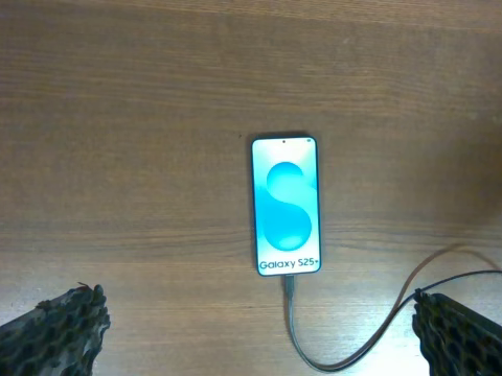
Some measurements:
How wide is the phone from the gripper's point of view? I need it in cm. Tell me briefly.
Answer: About 7.4 cm across.
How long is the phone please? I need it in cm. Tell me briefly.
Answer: It's about 15.7 cm long.
